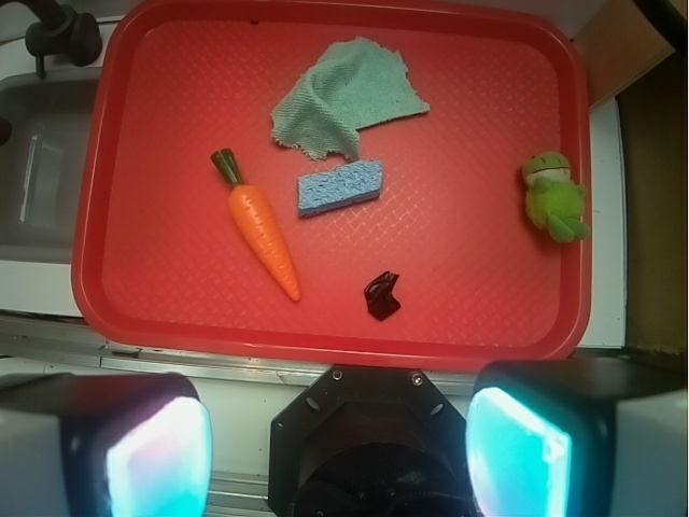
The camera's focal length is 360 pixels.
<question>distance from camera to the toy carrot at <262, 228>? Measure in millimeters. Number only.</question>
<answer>273</answer>
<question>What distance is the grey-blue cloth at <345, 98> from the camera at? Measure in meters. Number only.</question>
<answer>0.293</answer>
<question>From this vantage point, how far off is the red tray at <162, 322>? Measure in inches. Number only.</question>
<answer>11.1</answer>
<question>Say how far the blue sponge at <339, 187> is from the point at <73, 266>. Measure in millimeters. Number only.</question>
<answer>220</answer>
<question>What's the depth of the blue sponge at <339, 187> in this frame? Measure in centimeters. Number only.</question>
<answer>27.0</answer>
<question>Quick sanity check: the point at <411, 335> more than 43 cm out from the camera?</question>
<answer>no</answer>
